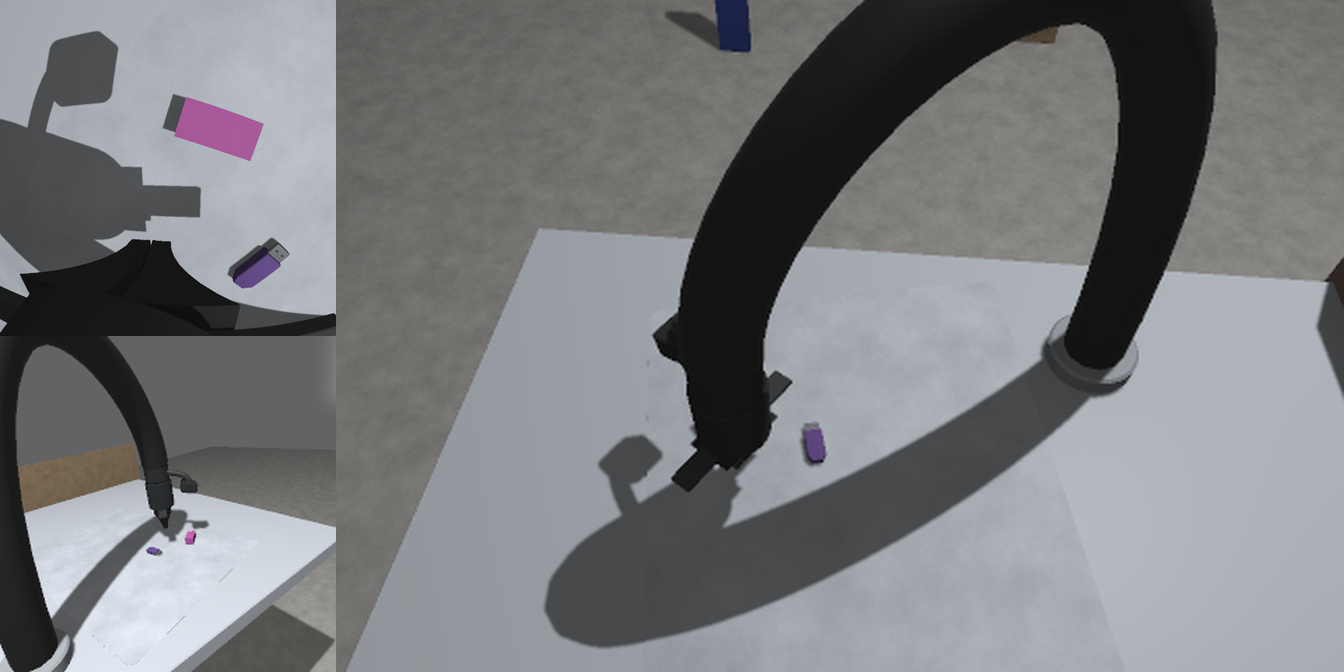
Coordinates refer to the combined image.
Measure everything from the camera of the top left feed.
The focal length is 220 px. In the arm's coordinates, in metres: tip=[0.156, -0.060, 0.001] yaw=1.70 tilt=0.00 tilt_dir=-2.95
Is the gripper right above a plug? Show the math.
Plug: at (260, 266)
Where the gripper would land: (161, 220)
Gap right in the picture ≈ 0.063 m
Gap up in the picture ≈ -0.029 m
Picture right, in the arm's axes = (cos(yaw), sin(yaw)) = (cos(1.70), sin(1.70)) = (-0.129, 0.992)
Picture up, in the arm's axes = (-sin(yaw), cos(yaw)) = (-0.992, -0.129)
Move = gap right × picture right + gap up × picture up = 0.063 × (-0.129, 0.992) + (-0.029) × (-0.992, -0.129) = (0.021, 0.066) m
Goal = tip + move = (0.156, -0.060) + (0.021, 0.066) = (0.177, 0.006) m
Length of the move = √(0.021² + 0.066²) = 0.069 m
Lined up (within 0.02 m)? 0.069 ≥ 0.02, so no
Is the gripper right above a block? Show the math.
Block: at (218, 129)
Where the gripper would land: (161, 220)
Gap right in the picture ≈ 0.031 m
Gap up in the picture ≈ 0.057 m
Picture right, in the arm's axes = (cos(yaw), sin(yaw)) = (cos(1.70), sin(1.70)) = (-0.129, 0.992)
Picture up, in the arm's axes = (-sin(yaw), cos(yaw)) = (-0.992, -0.129)
Move = gap right × picture right + gap up × picture up = 0.031 × (-0.129, 0.992) + 0.057 × (-0.992, -0.129) = (-0.061, 0.023) m
Goal = tip + move = (0.156, -0.060) + (-0.061, 0.023) = (0.095, -0.037) m
Length of the move = √((-0.061)² + 0.023²) = 0.065 m
Lined up (within 0.02 m)? 0.065 ≥ 0.02, so no
